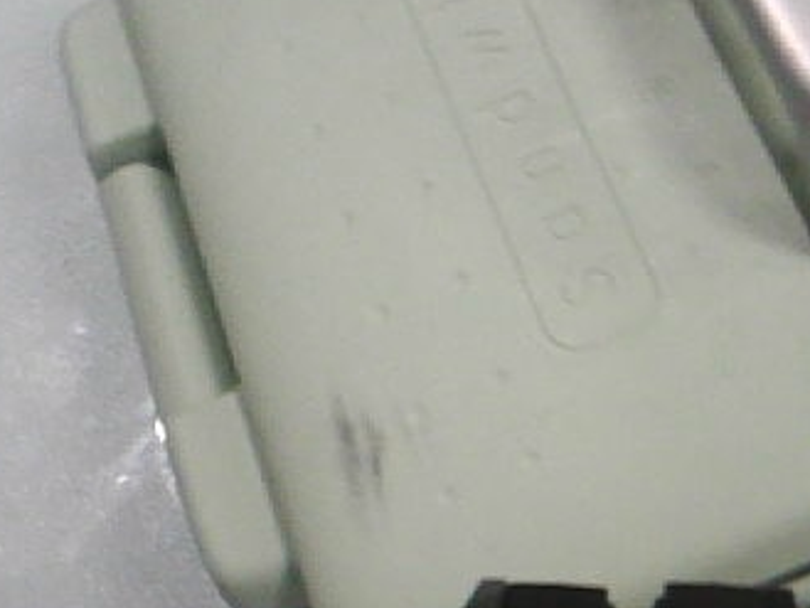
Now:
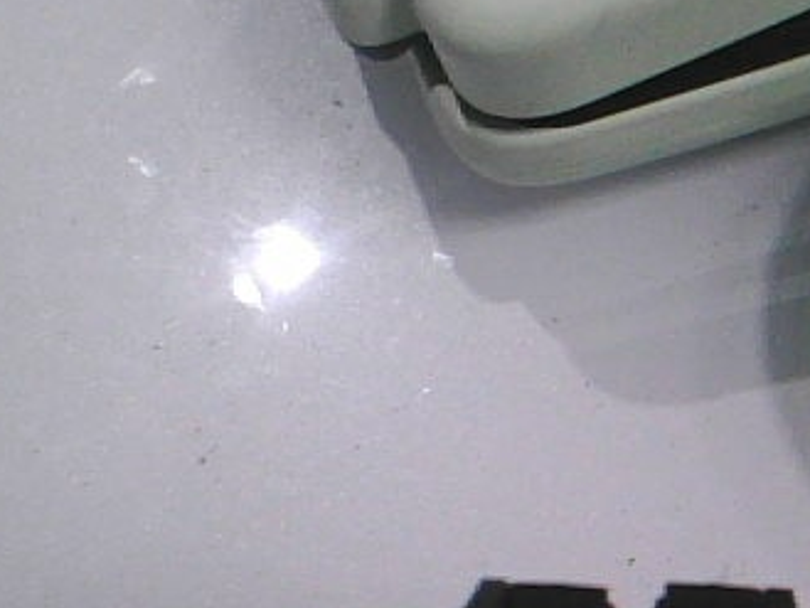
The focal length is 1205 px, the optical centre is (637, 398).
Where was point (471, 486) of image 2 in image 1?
out of view
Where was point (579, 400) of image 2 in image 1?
out of view
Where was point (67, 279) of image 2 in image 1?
out of view
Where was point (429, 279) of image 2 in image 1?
out of view
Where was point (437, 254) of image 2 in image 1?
out of view
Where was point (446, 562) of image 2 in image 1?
out of view
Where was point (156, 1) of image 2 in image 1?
[15, 470]
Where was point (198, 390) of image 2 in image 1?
out of view
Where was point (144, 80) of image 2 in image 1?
out of view
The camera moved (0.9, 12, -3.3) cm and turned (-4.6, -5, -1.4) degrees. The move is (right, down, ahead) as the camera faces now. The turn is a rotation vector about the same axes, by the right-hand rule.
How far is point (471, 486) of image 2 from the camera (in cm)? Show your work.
In image 1: out of view, so can't triangulate
Estimated depth: about 34.6 cm
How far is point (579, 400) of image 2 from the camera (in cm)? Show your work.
In image 1: out of view, so can't triangulate
Estimated depth: about 35.6 cm
